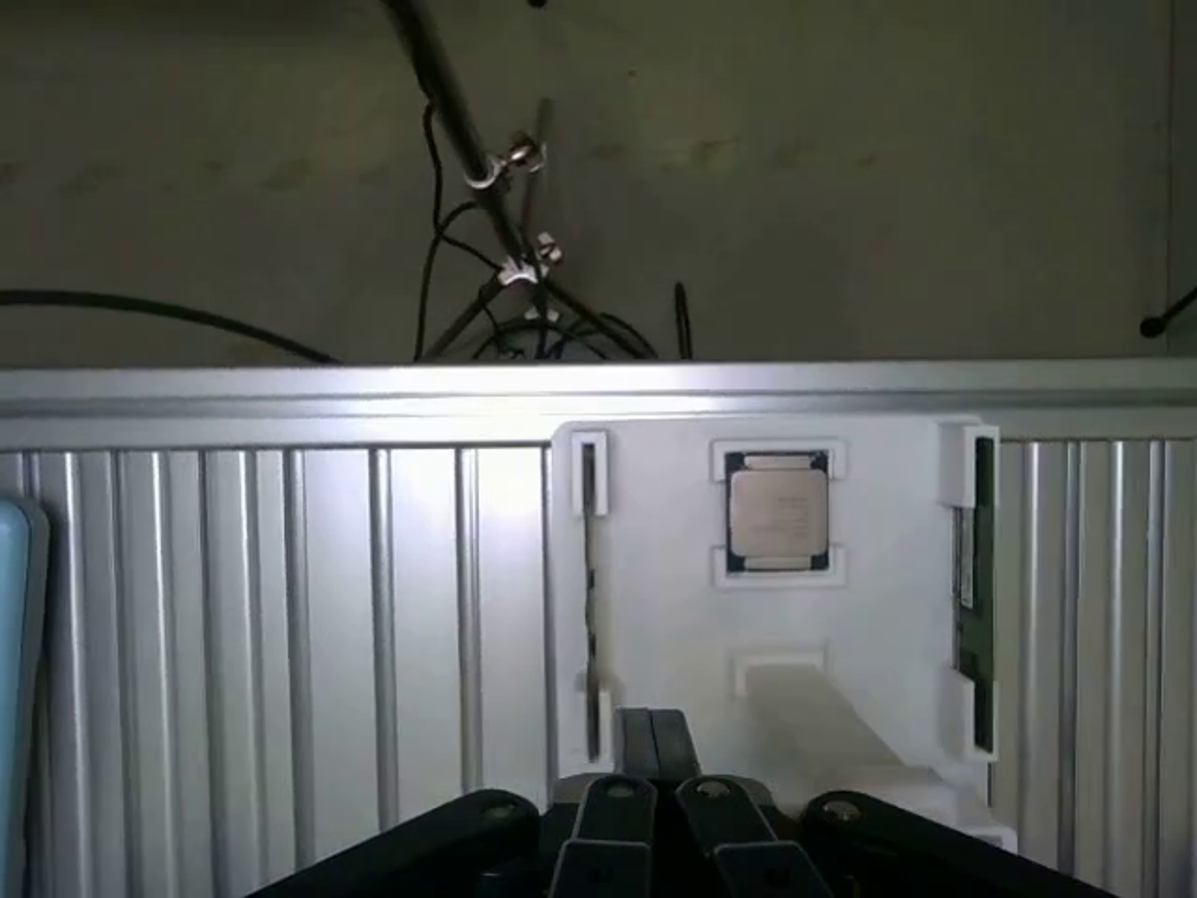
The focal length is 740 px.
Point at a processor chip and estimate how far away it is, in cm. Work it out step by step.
Position in the image: (778, 491)
Opposite edges: (778, 453), (778, 571)
Apparent size = 571 - 453 = 118 px
True size: about 5.1 cm
Depth = focal length * true size / apparent size = 740 * 5.1 / 118 = 32.0 cm
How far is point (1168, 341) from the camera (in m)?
1.189
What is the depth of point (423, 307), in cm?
116.4
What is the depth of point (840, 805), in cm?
10.3
